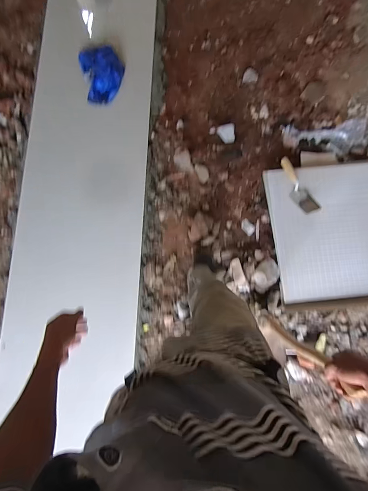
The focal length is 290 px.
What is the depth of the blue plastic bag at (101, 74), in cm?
145.0
